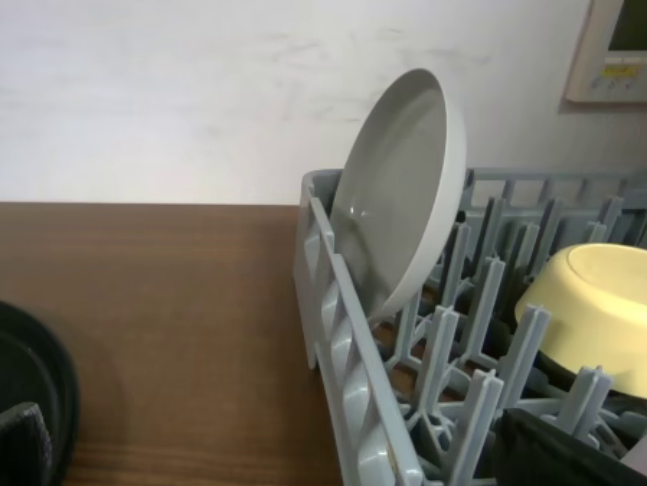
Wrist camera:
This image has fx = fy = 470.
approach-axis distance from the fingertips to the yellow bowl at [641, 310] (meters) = 0.150
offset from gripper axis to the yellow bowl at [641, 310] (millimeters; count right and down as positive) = +205, +61
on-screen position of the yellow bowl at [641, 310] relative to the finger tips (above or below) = above
